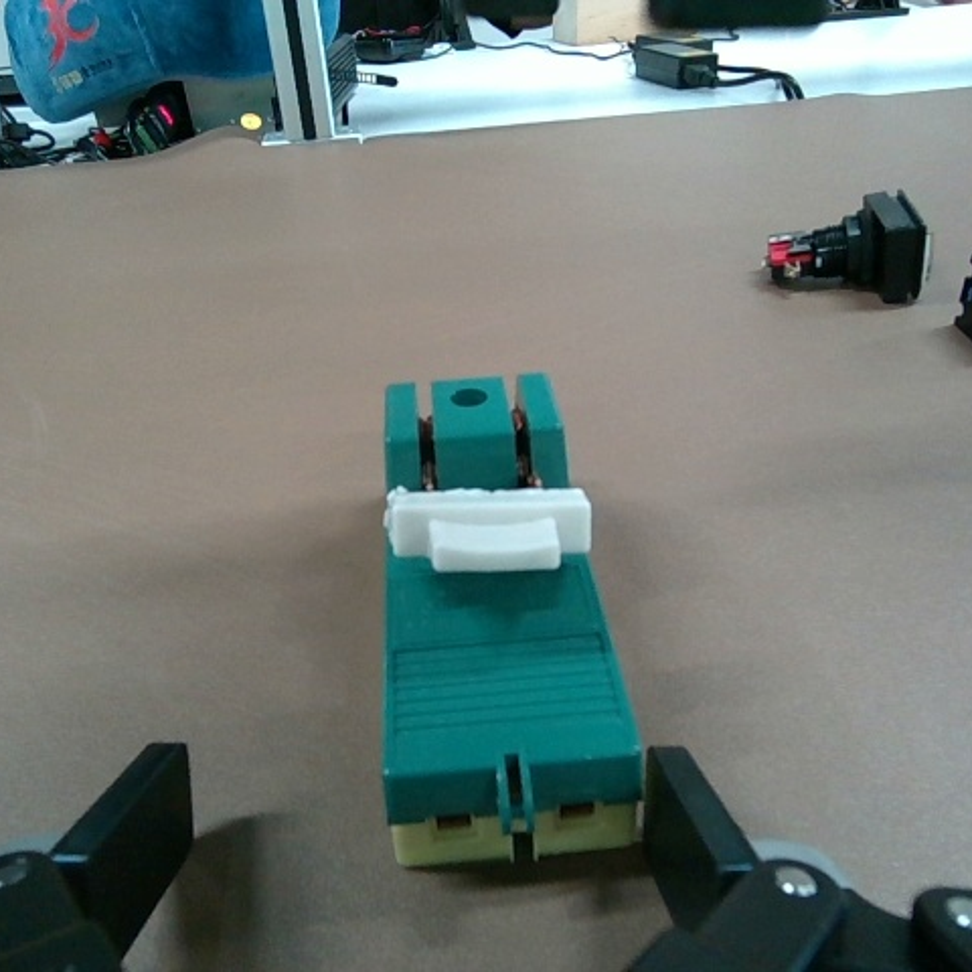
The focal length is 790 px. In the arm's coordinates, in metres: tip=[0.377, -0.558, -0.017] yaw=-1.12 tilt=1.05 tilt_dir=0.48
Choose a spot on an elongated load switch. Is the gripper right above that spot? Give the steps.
Elongated load switch: at (507, 655)
Where the gripper would land: (418, 791)
Offset right in the picture ~ 0.021 m
Offset up in the picture ~ 0.003 m
Picture right, in the arm's axes = (cos(yaw), sin(yaw)) = (cos(-1.12), sin(-1.12)) = (0.436, -0.900)
Picture up, in the arm's axes = (-sin(yaw), cos(yaw)) = (0.900, 0.436)
Move = offset right * picture right + offset up * picture up = 0.021 * (0.436, -0.900) + 0.003 * (0.900, 0.436) = (0.012, -0.018) m
Goal = tip + move = (0.377, -0.558) + (0.012, -0.018) = (0.389, -0.576) m
Distance to move = sqrt(0.012**2 + (-0.018)**2) = 0.022 m
Lined up (within 0.02 m)? 0.022 >= 0.02, so no
